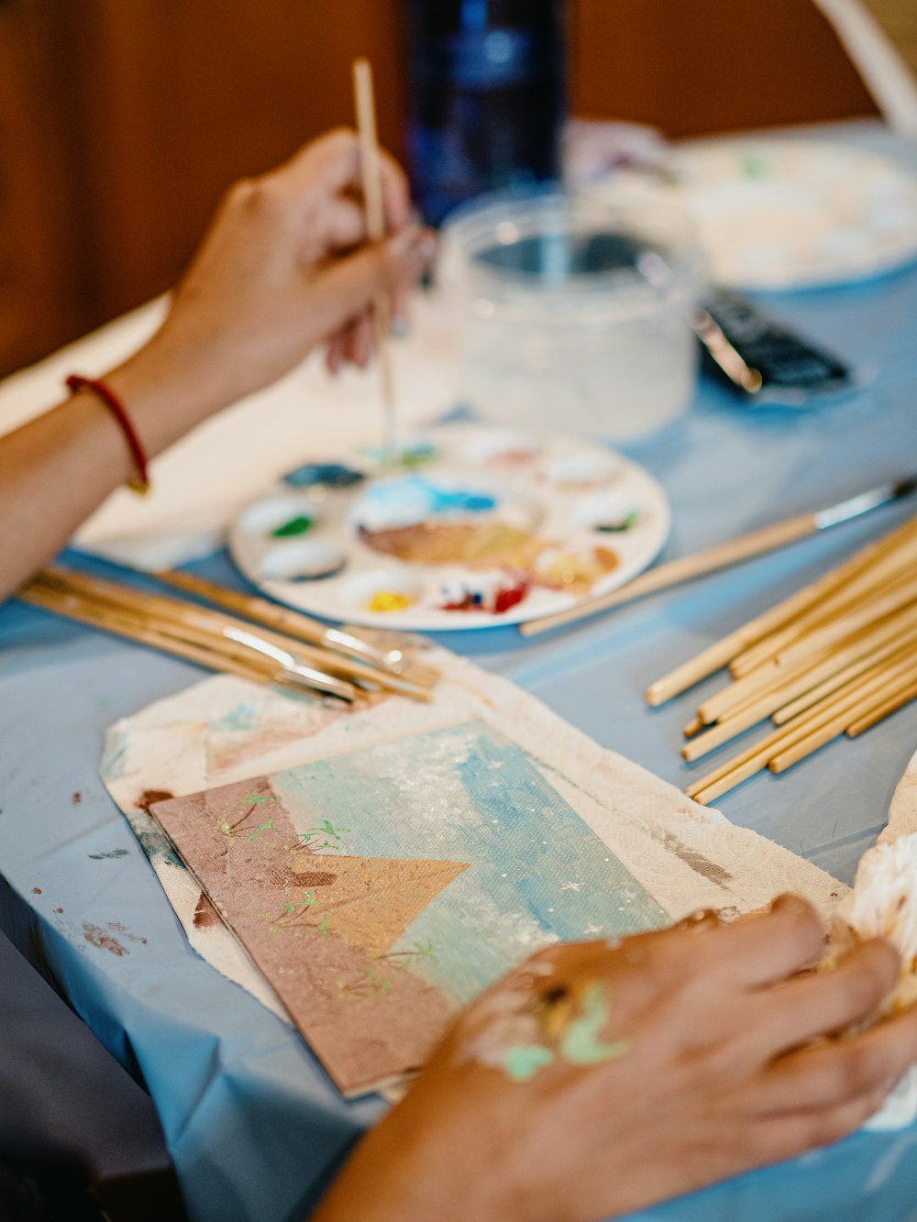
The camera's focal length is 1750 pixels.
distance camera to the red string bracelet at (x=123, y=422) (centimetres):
65.7
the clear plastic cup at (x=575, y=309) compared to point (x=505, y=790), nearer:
point (x=505, y=790)
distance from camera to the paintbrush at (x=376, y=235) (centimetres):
70.7
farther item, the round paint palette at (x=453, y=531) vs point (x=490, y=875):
round paint palette at (x=453, y=531)
